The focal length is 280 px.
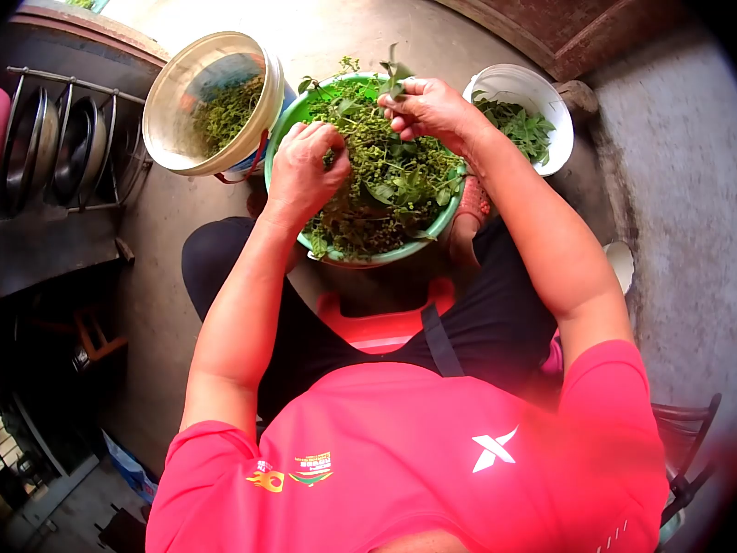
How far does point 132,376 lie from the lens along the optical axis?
0.92m

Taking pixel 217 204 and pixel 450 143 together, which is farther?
pixel 217 204

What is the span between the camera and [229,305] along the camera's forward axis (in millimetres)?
282

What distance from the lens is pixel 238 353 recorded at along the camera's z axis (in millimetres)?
279

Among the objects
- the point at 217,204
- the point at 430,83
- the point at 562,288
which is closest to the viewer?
the point at 562,288

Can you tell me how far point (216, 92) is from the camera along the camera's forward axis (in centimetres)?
50.3

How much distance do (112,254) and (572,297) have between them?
138.1 centimetres

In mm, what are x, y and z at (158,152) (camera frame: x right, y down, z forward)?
(-417, -254, 410)

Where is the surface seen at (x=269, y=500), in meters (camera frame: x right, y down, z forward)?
(-0.069, 0.161, 0.146)

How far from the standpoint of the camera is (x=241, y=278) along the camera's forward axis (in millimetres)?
285

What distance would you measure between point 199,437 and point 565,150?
742 mm

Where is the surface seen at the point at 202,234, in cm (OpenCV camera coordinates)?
(-22.3, -5.8, 33.2)

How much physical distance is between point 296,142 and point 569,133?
55.8cm

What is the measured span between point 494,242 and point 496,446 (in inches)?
11.67

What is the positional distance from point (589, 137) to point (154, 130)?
120.2 cm

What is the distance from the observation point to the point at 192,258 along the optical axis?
0.32 metres

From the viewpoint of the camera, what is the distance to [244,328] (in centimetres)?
28.2

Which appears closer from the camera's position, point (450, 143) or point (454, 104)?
point (454, 104)

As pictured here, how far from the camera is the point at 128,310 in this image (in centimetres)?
85.9

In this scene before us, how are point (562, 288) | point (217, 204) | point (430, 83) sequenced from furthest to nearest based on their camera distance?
point (217, 204) > point (430, 83) > point (562, 288)

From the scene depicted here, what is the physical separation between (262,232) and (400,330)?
0.34 meters

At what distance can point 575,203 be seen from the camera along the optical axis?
707 millimetres
